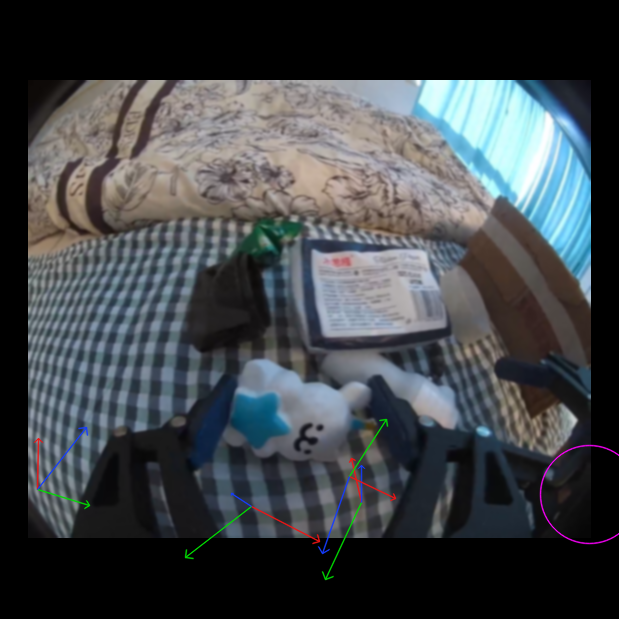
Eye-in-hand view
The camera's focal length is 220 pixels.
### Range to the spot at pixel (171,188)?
Approximately 18.1 cm

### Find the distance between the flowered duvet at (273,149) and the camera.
Approximately 23.1 cm

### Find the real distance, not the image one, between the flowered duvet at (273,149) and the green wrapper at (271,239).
Approximately 16.8 cm

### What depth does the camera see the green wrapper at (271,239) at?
Approximately 18.9 cm

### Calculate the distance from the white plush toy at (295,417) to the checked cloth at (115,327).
Approximately 16.8 cm

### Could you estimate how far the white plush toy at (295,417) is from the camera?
Approximately 9.1 cm

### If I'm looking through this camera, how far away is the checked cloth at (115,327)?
Approximately 13.6 cm

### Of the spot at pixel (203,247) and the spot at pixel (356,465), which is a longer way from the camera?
The spot at pixel (203,247)

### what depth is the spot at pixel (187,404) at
Approximately 11.7 cm

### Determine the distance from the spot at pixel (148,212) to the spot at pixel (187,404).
Approximately 22.5 cm

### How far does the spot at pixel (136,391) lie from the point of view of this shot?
Approximately 11.3 cm

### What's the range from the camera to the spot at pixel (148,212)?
Approximately 18.8 cm

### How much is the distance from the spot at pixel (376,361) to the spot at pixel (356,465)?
Approximately 6.9 cm

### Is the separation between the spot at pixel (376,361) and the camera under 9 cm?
No

